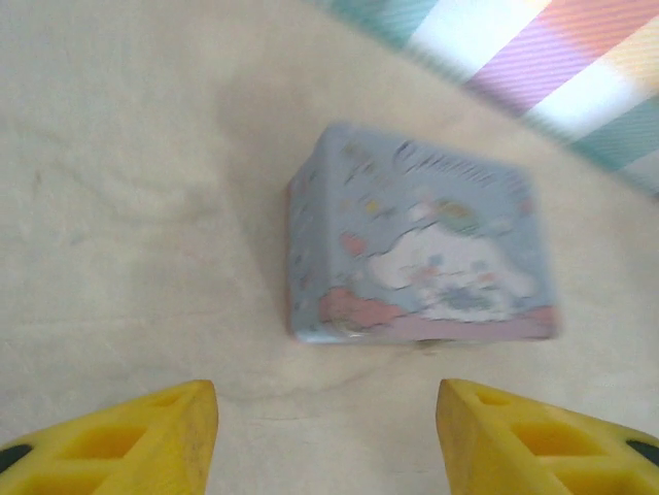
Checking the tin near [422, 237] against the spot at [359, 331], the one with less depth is the spot at [359, 331].
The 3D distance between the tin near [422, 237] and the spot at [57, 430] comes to 21.0 cm.
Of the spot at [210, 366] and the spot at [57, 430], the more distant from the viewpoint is the spot at [210, 366].
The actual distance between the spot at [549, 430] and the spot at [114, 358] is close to 22.1 cm.
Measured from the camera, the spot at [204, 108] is 29.5 cm away.
